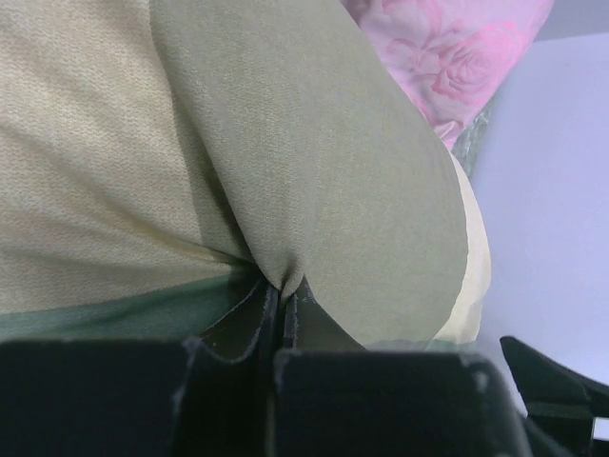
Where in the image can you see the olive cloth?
(315, 171)

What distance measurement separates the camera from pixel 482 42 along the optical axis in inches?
18.29

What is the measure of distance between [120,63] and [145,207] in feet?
0.122

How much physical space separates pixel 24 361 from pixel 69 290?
0.261 ft

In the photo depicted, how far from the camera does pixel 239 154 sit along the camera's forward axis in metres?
0.110

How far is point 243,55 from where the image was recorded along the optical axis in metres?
0.111

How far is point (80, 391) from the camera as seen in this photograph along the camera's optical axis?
3.1 cm

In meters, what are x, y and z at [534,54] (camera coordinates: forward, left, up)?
(0.836, -0.525, 0.400)

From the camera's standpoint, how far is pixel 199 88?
101 mm

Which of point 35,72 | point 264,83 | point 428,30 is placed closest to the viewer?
point 35,72

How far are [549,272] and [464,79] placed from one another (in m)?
0.461

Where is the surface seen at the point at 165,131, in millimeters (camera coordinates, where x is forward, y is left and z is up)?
(102, 38, 27)

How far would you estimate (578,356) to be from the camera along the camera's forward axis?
68.7cm

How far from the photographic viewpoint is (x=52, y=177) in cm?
9.0

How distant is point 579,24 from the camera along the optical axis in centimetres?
75.3

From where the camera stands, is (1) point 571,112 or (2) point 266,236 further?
(1) point 571,112

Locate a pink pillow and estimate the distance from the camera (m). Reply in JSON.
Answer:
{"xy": [447, 57], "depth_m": 0.478}
